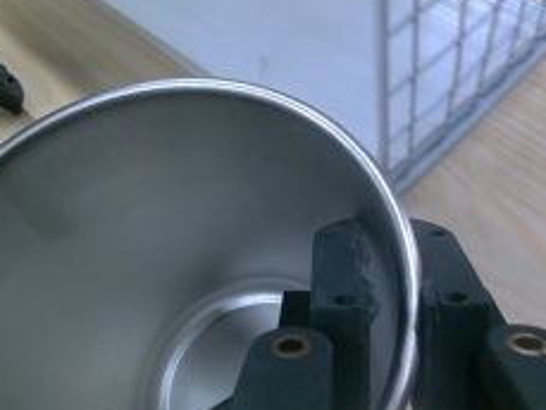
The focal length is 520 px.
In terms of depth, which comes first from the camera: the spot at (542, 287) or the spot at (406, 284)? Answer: The spot at (406, 284).
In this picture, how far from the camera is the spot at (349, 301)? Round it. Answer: 8 centimeters.
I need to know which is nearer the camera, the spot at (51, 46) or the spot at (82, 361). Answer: The spot at (82, 361).
